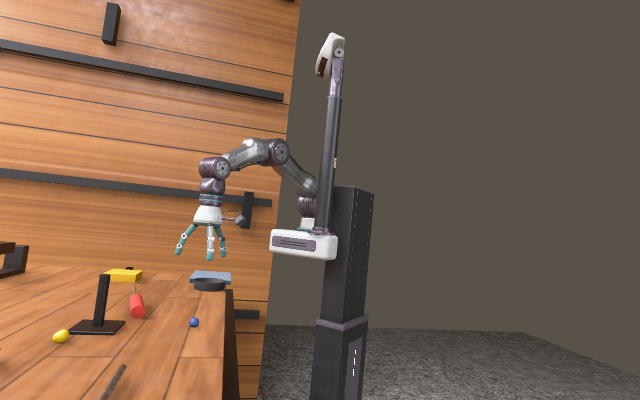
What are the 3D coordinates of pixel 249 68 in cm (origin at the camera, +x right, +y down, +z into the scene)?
(-46.3, -86.3, 230.5)

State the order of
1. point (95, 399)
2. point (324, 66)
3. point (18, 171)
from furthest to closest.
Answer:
point (18, 171) > point (324, 66) > point (95, 399)

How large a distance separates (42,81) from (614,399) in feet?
15.878

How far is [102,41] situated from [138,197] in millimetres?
954

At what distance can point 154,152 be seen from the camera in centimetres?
213.1

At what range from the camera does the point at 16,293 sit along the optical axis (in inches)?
43.18

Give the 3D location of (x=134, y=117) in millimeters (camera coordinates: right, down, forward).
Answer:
(-1117, -497, 2114)

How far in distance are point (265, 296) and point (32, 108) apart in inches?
68.01

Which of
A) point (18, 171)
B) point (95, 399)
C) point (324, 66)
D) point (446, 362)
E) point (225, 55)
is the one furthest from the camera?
point (446, 362)

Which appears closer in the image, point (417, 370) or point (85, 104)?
point (85, 104)

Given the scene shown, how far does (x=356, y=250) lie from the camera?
1.189m

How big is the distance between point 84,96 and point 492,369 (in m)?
4.047

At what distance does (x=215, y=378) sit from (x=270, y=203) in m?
1.616

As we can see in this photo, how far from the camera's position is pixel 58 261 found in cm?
197.4

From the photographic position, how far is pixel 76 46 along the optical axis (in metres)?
2.056

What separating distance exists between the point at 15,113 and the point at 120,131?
1.753 feet

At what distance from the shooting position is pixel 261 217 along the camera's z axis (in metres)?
2.272

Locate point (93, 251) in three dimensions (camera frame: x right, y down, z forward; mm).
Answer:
(-1303, 296, 2020)

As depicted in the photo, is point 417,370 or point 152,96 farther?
point 417,370

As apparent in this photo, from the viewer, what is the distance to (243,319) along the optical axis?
220.9 centimetres

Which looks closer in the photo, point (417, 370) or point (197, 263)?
point (197, 263)

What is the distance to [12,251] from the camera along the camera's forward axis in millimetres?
1316

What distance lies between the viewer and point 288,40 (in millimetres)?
2382
